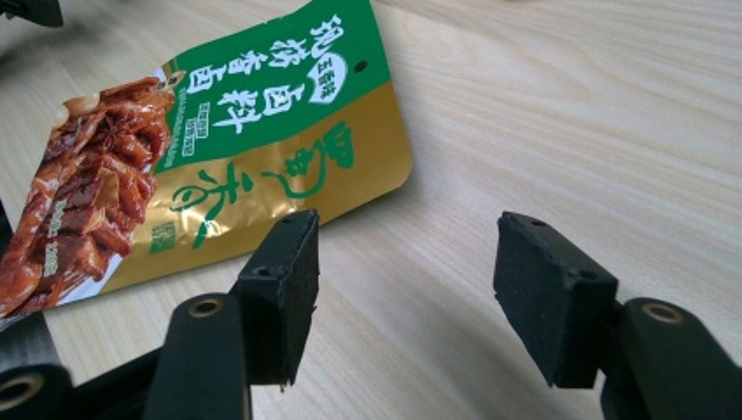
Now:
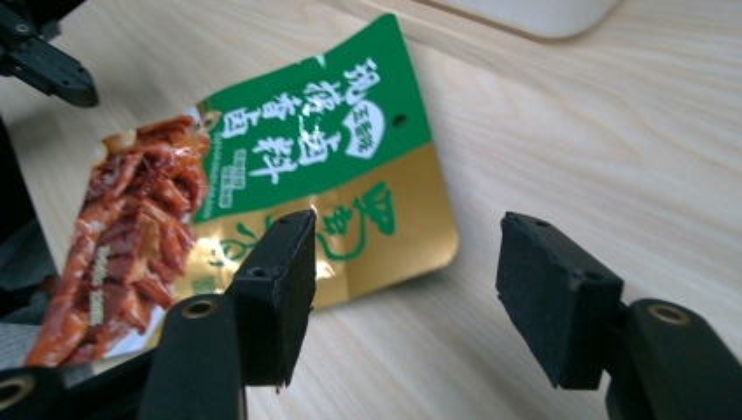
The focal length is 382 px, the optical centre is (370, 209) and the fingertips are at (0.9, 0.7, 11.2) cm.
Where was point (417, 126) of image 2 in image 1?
[377, 70]
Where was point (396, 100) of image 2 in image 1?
[358, 49]
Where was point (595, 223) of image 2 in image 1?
[547, 152]
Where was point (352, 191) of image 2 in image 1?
[314, 134]
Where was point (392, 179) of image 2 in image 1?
[352, 118]
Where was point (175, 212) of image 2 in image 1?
[137, 164]
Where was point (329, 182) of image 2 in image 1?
[292, 129]
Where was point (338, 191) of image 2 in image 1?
[300, 136]
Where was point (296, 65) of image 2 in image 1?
[263, 25]
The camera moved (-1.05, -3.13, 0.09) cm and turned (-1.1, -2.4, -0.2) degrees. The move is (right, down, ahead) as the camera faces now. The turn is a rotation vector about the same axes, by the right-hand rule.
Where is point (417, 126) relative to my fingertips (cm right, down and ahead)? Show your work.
Match in image 1: (377, 70)
Lens distortion: small
Without the rotation = (377, 70) rotated by (1.1, 2.4, 0.2) degrees = (394, 61)
Disparity in y = 61 - 126 = -65 px
Pixels from centre = 61 - 209 = -148 px
Depth = (focal length · move down - pixels from centre · move ahead) / disparity = (382 · (-3.13) - (-148) · 0.09) / (-65) = (-1195.66 - (-13.32)) / (-65) = -1182.34 / (-65) = 18.2 cm
Right of the camera = (x - centre x) · depth / focal length = (417 - 370) · 18.2 / 382 = 2.2 cm
Down from the camera = (y - centre y) · depth / focal length = (126 - 209) · 18.2 / 382 = -4.0 cm
Offset = (right, down, depth) - fingertips = (2.2, -4.0, 18.2) - (0.9, 0.7, 11.2) = (1.3, -4.7, 7.0) cm
Would closing now pinch that exact spot? no
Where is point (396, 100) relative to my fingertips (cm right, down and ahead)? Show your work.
Match in image 1: (358, 49)
Lens distortion: small
Without the rotation = (358, 49) rotated by (1.1, 2.4, 0.2) degrees = (375, 40)
Disparity in y = 40 - 100 = -60 px
Pixels from centre = 40 - 209 = -169 px
Depth = (focal length · move down - pixels from centre · move ahead) / disparity = (382 · (-3.13) - (-169) · 0.09) / (-60) = (-1195.66 - (-15.21)) / (-60) = -1180.45 / (-60) = 19.7 cm
Right of the camera = (x - centre x) · depth / focal length = (396 - 370) · 19.7 / 382 = 1.3 cm
Down from the camera = (y - centre y) · depth / focal length = (100 - 209) · 19.7 / 382 = -5.6 cm
Offset = (right, down, depth) - fingertips = (1.3, -5.6, 19.7) - (0.9, 0.7, 11.2) = (0.4, -6.3, 8.5) cm
Would closing now pinch that exact spot? no
